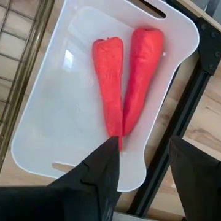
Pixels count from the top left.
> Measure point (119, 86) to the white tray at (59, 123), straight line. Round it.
0.09 meters
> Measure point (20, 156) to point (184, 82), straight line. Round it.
0.24 meters
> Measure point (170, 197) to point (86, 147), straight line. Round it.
0.17 meters
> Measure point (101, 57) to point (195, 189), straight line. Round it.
0.19 meters
